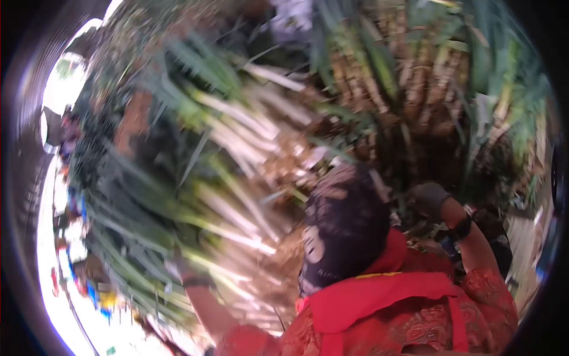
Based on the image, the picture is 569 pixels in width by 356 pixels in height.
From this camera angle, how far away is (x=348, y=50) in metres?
0.513

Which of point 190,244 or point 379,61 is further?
point 190,244

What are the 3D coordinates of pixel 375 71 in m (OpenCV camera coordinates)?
(0.280, -0.336, 0.469)

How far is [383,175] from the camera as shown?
55.3cm

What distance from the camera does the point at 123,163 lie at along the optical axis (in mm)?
588

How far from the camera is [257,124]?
1.928ft

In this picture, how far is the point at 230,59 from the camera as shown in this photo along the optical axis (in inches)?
22.66

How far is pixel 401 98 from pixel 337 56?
286mm

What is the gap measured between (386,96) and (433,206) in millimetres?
348

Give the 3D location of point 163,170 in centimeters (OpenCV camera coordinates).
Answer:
(-50.2, -1.9, 60.4)

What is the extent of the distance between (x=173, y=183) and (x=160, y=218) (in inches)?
5.74

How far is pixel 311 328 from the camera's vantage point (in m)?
0.179

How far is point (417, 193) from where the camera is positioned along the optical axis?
372mm

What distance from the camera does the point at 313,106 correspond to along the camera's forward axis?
24.95 inches

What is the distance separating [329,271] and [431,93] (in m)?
0.527

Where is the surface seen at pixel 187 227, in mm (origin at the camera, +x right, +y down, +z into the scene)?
(-380, 195, 591)

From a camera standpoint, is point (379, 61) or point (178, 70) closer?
point (379, 61)

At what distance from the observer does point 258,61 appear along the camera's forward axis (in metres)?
0.703

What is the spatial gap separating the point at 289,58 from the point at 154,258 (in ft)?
3.338

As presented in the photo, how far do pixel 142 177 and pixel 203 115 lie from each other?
0.365 m
